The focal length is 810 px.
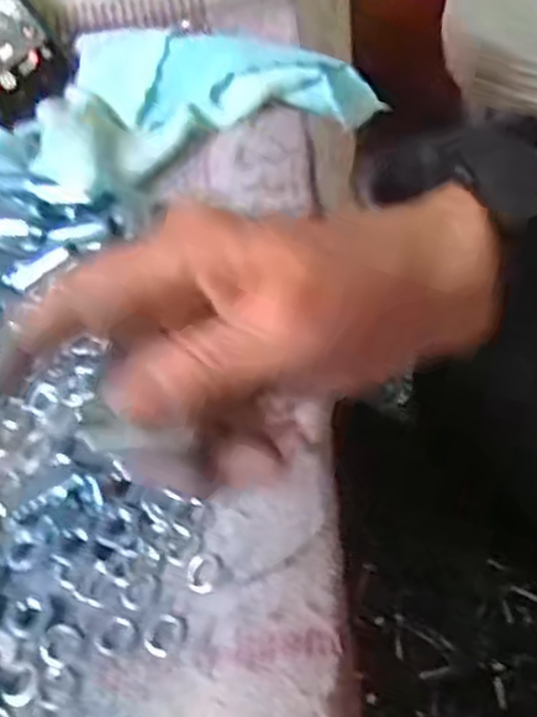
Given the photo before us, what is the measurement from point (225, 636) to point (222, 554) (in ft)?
0.10

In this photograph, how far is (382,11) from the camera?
0.87 meters

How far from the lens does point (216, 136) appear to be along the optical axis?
44.1 centimetres

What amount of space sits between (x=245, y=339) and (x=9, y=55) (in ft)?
1.07

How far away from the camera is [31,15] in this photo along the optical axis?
472mm

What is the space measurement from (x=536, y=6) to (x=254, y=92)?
2.161ft

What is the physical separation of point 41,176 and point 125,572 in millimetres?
231

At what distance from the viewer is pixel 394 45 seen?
2.944 feet

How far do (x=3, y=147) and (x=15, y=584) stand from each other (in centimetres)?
24.3

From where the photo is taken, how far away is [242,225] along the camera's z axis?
0.23 m

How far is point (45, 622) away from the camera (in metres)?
0.30

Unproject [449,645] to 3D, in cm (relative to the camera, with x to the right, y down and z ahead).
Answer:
(16.2, 25.6, 69.0)

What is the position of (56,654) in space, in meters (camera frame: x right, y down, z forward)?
(-0.075, 0.106, 0.289)

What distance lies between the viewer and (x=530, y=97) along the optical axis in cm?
67.1

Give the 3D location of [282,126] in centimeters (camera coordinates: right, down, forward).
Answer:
(0.9, -12.0, 43.6)

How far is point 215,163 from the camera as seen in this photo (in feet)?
1.41

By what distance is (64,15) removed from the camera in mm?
486
